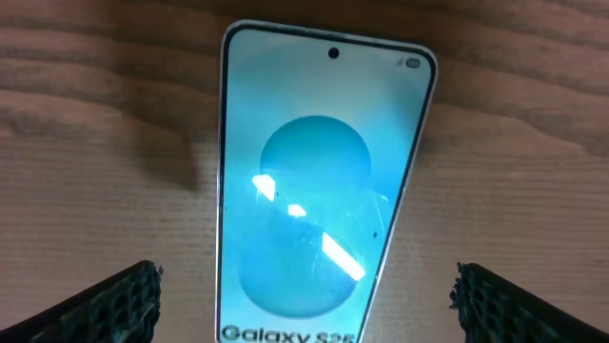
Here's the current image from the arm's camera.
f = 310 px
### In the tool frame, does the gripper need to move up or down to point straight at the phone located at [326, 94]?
Up

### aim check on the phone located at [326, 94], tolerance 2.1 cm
No

